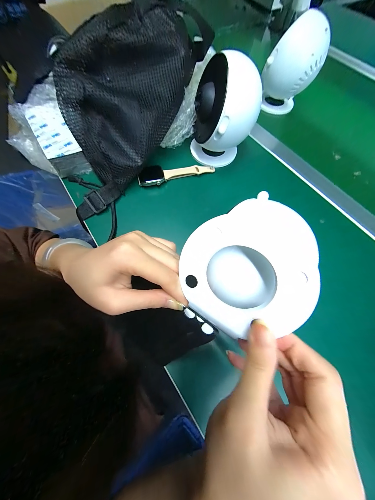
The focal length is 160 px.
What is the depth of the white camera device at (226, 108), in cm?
24.7
